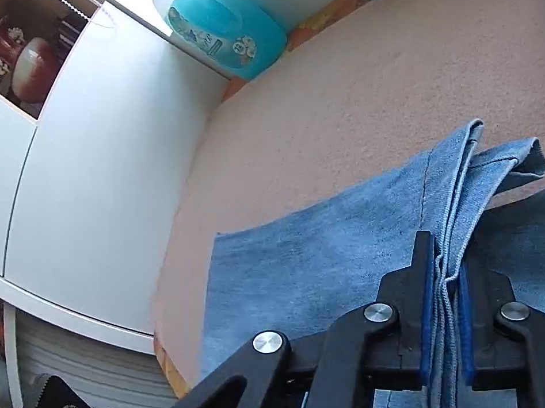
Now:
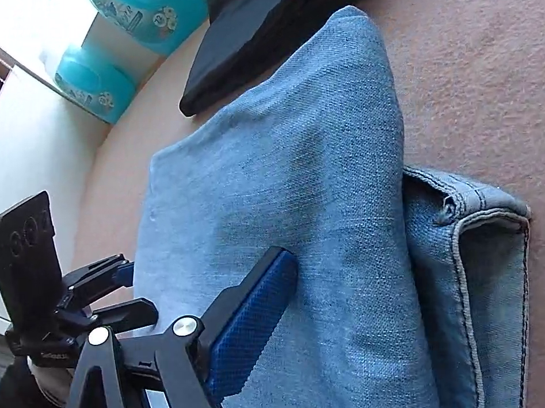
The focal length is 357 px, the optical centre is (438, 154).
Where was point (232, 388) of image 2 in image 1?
on the gripper
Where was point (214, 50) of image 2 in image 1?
out of view
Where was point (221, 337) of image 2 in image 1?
on the gripper
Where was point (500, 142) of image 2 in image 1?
out of view
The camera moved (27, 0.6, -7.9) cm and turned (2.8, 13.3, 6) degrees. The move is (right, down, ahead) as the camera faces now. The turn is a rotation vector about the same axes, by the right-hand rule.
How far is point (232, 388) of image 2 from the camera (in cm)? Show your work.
Match in image 1: it moves with the camera, so can't triangulate
Depth by eye: about 6.0 cm
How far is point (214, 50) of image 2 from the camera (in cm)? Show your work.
Match in image 1: out of view, so can't triangulate
Depth by eye: about 26.5 cm
